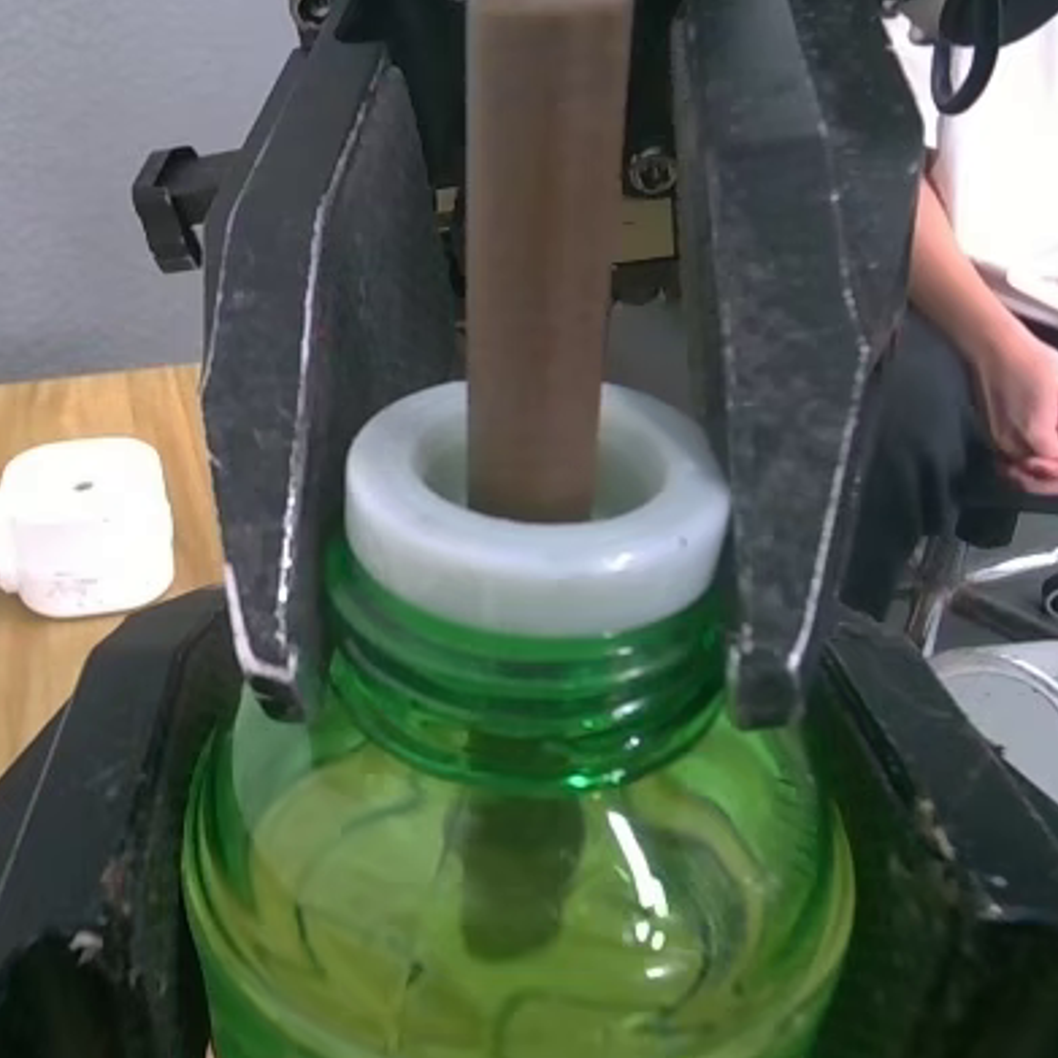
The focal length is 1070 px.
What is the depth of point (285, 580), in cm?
6.5
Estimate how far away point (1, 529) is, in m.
0.356
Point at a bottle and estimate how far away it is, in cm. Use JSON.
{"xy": [483, 777], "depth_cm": 6.0}
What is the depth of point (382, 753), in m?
0.061
